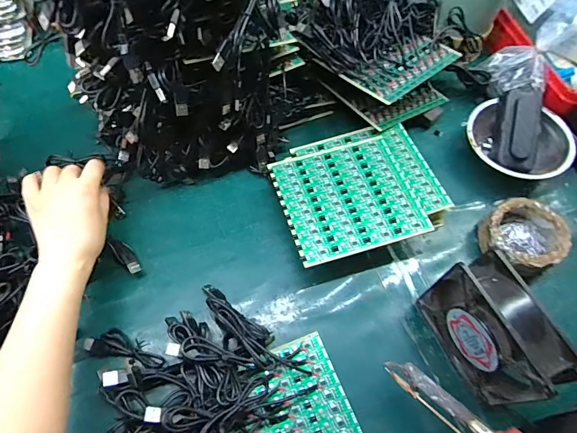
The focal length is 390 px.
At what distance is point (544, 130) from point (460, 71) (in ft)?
0.458

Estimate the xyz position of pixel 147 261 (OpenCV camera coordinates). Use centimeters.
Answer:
(-17.4, 5.5, 46.6)

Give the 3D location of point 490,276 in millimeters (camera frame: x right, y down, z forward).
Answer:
(180, 55, 360)

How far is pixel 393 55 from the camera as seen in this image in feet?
1.727

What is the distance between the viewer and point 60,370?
1.074ft

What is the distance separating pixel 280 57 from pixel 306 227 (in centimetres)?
23.8

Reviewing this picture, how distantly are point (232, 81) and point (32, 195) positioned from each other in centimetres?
24.7

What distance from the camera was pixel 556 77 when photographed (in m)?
0.556

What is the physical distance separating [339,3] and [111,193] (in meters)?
0.386

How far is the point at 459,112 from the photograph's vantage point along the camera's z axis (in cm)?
59.6

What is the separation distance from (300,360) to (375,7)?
43.8cm

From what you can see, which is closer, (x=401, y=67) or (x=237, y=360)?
(x=237, y=360)

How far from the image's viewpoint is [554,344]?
32.7 cm

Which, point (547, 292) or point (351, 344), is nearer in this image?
point (351, 344)

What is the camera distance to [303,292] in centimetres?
45.4

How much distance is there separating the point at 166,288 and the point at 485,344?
0.336 meters

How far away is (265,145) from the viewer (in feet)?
1.665

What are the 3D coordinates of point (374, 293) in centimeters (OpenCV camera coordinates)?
(9.8, 9.0, 45.4)

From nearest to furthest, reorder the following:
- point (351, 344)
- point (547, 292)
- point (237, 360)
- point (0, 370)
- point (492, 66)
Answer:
point (0, 370), point (237, 360), point (351, 344), point (547, 292), point (492, 66)

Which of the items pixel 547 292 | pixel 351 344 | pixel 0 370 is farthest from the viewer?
pixel 547 292

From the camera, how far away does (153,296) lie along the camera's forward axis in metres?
0.447

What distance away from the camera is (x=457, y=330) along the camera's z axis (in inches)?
15.43

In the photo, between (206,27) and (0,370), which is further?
(206,27)
